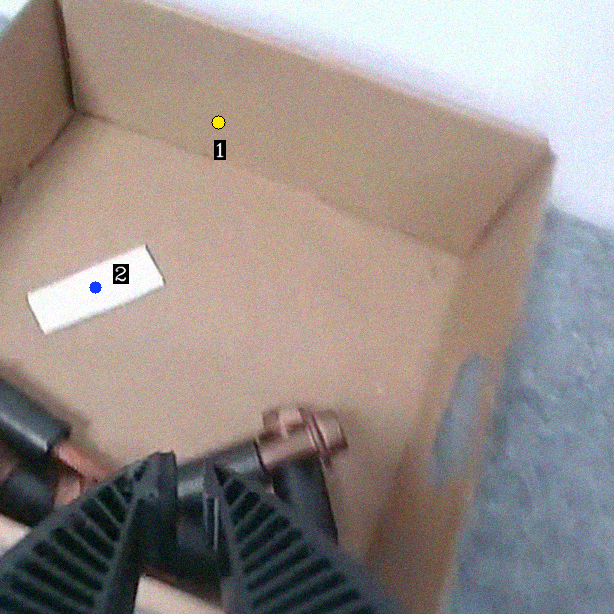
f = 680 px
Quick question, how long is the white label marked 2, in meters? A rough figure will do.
0.05 m
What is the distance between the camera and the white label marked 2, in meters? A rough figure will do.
0.27 m
